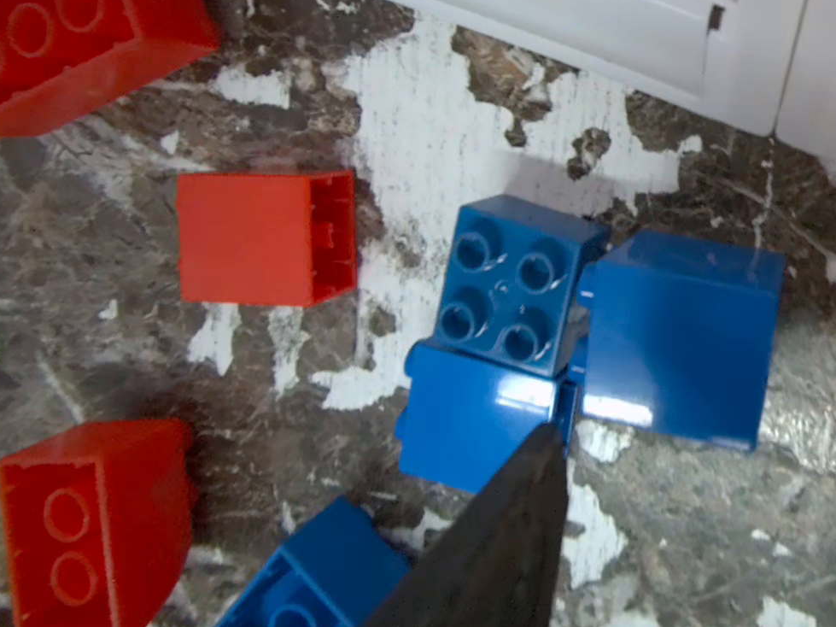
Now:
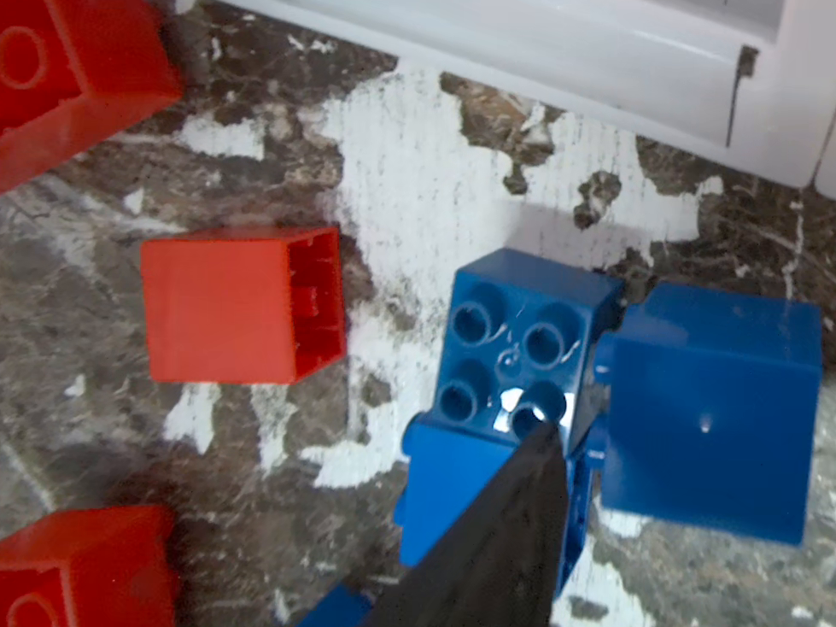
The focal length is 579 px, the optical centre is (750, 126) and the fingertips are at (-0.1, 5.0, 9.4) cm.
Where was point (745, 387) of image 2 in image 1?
[708, 312]
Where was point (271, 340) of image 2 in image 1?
[290, 267]
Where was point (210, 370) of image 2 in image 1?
[233, 291]
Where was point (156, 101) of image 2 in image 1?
[195, 50]
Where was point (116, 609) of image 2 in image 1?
[140, 512]
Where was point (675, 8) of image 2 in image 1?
out of view
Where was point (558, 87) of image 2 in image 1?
[556, 41]
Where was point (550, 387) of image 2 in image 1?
[540, 312]
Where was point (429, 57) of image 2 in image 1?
[444, 12]
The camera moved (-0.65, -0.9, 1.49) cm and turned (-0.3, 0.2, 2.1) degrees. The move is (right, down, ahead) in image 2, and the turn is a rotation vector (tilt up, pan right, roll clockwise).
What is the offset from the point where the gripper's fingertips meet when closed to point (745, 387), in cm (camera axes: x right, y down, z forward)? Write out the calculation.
Match in image 1: (708, 312)
Lens distortion: small
Without the rotation = (708, 312) rotated by (0.3, -0.2, -2.1) degrees = (713, 310)
Parallax in y = 310 - 387 = -77 px
Pixels from centre = 310 - 126 = 184 px
Depth = (focal length × move down - pixels from centre × move ahead) / parallax = (579 × (-0.9) - 184 × 1.49) / (-77) = (-521.1 - 274.16) / (-77) = -795.26 / (-77) = 10.3 cm
Right of the camera ≈ -0.1 cm
Down from the camera ≈ 4.3 cm
From the fingertips = (right, down, depth) - fingertips = (-0.1, 4.3, 10.3) - (-0.1, 5.0, 9.4) = (0.0, -0.7, 0.9) cm
Between the fingers? maybe
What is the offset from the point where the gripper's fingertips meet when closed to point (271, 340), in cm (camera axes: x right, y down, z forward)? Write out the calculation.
Match in image 1: (290, 267)
Lens distortion: small
Without the rotation = (290, 267) rotated by (0.3, -0.2, -2.1) degrees = (293, 281)
Parallax in y = 281 - 340 = -59 px
Pixels from centre = 281 - 126 = 155 px
Depth = (focal length × move down - pixels from centre × move ahead) / parallax = (579 × (-0.9) - 155 × 1.49) / (-59) = (-521.1 - 230.95) / (-59) = -752.05 / (-59) = 12.7 cm
Right of the camera ≈ -10.6 cm
Down from the camera ≈ 4.4 cm
From the fingertips = (right, down, depth) - fingertips = (-10.6, 4.4, 12.7) - (-0.1, 5.0, 9.4) = (-10.5, -0.6, 3.3) cm
Between the fingers? no
